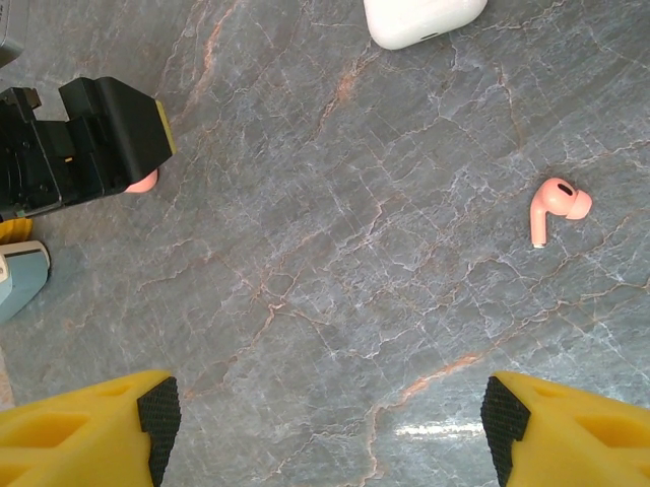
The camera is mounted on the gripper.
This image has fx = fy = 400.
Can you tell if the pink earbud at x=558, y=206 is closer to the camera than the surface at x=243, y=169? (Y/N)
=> Y
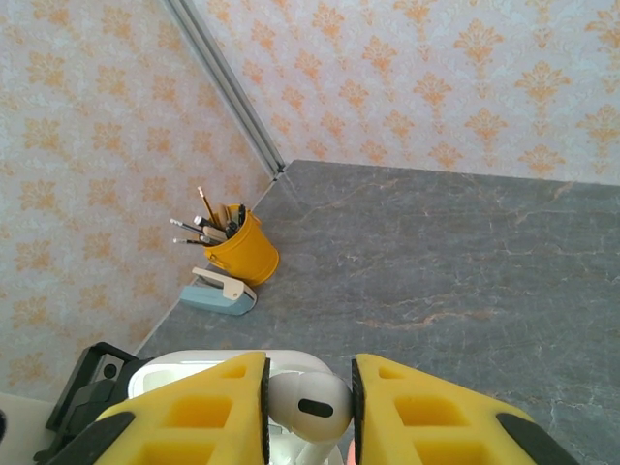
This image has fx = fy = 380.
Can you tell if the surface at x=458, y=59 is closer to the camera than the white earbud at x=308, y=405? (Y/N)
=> N
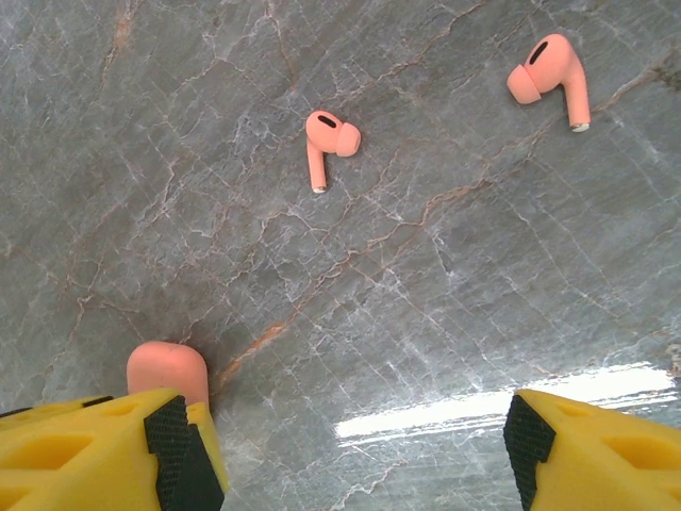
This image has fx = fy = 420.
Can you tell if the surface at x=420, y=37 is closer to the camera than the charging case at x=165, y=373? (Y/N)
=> Y
